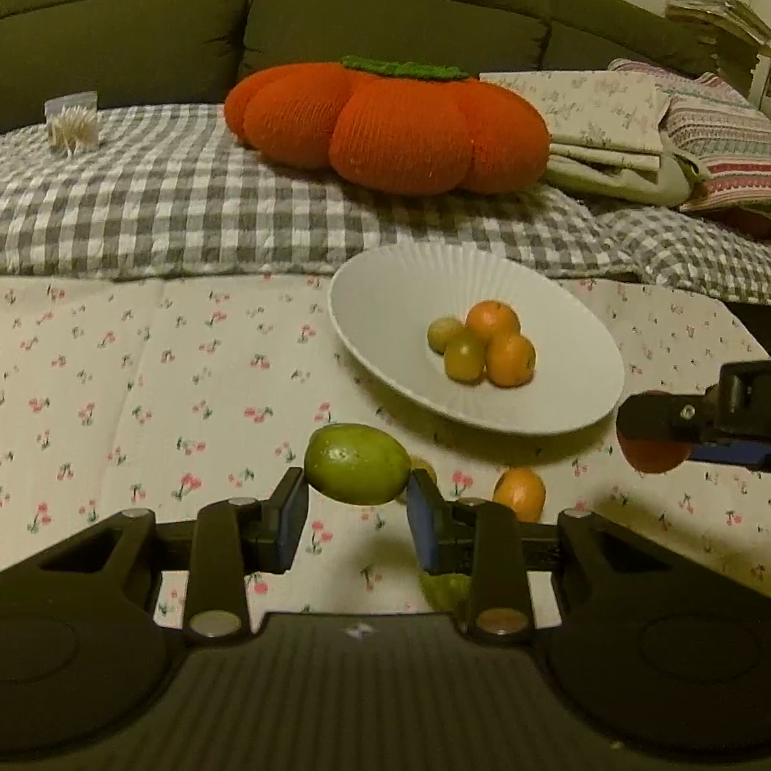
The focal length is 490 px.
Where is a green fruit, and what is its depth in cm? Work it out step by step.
Pixel: (355, 464)
Endpoints: (344, 503), (369, 426)
Size in pixels = √((369 − 344)² + (503 − 426)²) = 81 px
Actual size ≈ 2.4 cm
Distance from the camera = focal length × actual size / size in pixels = 490 × 2.4 / 81 = 14.5 cm
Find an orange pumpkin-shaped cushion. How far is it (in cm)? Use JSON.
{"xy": [395, 133], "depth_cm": 37.4}
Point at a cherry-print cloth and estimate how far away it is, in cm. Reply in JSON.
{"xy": [75, 402], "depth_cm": 27.4}
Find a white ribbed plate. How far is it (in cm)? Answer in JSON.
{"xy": [384, 299], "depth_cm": 34.6}
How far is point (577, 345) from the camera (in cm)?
33.4
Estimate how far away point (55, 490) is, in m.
0.223
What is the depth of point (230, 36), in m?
0.723
